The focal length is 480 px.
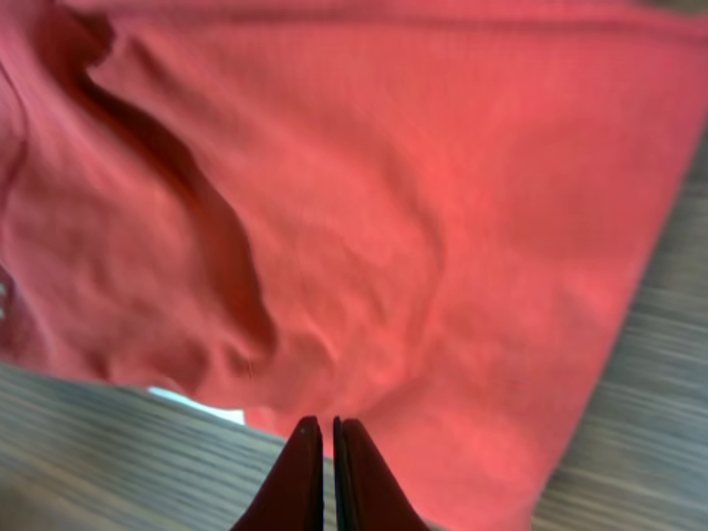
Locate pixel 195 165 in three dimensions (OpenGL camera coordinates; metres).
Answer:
(-0.059, 0.037, -0.174)

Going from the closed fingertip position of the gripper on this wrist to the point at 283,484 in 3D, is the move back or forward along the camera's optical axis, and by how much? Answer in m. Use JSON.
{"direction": "back", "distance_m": 0.030}

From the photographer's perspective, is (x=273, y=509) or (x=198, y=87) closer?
(x=273, y=509)

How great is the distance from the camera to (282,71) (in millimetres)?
152

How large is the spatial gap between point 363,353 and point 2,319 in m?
0.178

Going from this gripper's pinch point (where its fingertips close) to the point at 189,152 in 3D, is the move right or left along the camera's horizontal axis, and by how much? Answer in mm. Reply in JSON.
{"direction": "left", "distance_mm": 57}

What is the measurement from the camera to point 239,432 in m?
0.211

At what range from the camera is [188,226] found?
178 mm

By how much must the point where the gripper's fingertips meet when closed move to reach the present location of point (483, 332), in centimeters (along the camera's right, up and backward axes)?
(4.5, 1.3, -6.0)

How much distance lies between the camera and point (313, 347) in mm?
179

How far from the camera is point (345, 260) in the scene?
0.544ft

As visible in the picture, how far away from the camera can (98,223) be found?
192 millimetres

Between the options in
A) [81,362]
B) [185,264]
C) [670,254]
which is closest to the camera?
[670,254]

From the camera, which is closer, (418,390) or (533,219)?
(533,219)

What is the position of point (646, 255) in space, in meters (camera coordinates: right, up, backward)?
(0.082, 0.003, -0.136)

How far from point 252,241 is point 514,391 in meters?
0.104

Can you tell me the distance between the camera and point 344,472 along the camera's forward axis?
69mm

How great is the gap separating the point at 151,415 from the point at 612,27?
0.776ft

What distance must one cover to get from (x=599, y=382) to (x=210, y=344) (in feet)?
0.458

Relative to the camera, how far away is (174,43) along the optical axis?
0.161 metres

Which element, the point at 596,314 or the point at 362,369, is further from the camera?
the point at 362,369

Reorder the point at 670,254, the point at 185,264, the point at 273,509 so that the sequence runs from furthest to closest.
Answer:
the point at 185,264, the point at 670,254, the point at 273,509

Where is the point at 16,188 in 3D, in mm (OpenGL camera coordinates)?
(-145, 33, -199)

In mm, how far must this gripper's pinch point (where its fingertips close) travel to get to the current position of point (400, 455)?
87

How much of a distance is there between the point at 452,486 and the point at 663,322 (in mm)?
87

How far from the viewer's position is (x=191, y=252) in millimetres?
180

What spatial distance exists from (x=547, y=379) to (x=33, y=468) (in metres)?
0.296
